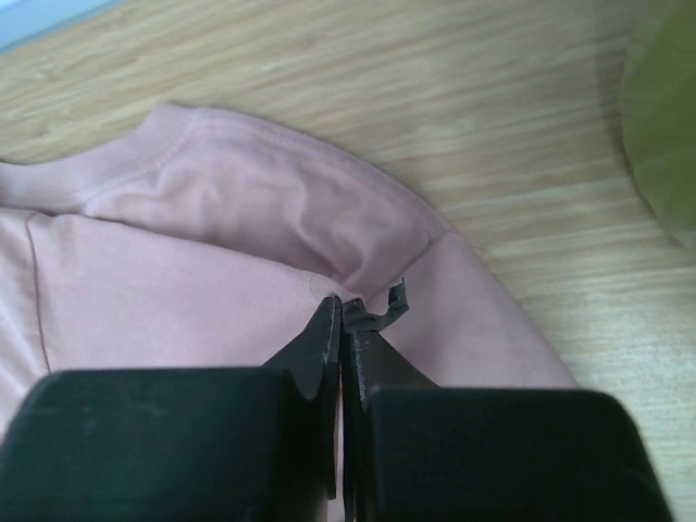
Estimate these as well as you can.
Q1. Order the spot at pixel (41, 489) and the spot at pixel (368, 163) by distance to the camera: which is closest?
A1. spot at pixel (41, 489)

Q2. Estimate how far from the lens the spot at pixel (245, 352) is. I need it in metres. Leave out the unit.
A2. 0.182

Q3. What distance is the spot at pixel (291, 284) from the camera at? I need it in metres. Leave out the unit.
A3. 0.172

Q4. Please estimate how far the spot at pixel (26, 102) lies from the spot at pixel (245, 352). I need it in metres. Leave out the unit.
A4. 0.200

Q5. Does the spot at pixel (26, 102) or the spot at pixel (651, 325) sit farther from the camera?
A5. spot at pixel (26, 102)

